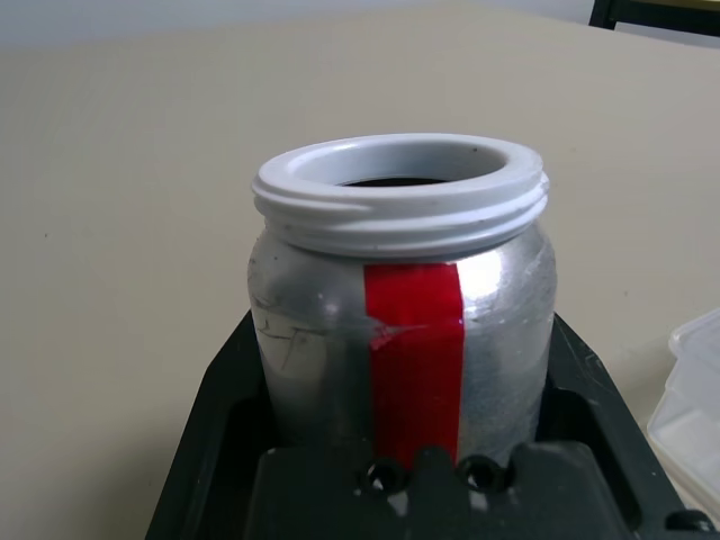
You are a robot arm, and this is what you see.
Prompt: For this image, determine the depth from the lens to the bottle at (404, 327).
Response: 6.4 centimetres.

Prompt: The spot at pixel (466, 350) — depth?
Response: 6.7 centimetres.

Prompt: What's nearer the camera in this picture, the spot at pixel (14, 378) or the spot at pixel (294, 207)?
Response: The spot at pixel (294, 207).

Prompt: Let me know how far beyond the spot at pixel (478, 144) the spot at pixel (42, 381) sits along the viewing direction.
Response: 9.2 centimetres.

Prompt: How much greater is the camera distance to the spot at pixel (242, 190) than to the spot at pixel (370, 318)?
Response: 24.3 centimetres.

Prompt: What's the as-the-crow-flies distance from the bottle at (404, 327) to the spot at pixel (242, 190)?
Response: 26.7 centimetres.

